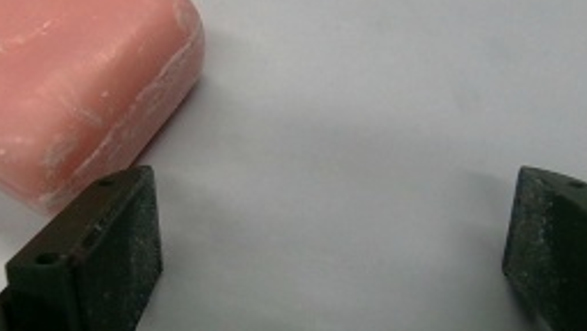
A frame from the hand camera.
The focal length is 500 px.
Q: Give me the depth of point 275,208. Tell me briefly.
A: Point 275,208 sits 0.111 m from the camera.
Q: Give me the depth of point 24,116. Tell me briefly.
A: Point 24,116 sits 0.090 m from the camera.
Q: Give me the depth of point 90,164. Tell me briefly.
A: Point 90,164 sits 0.095 m from the camera.
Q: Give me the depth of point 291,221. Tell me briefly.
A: Point 291,221 sits 0.109 m from the camera.
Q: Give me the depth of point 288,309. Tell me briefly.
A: Point 288,309 sits 0.100 m from the camera.
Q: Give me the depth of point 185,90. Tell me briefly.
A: Point 185,90 sits 0.117 m from the camera.
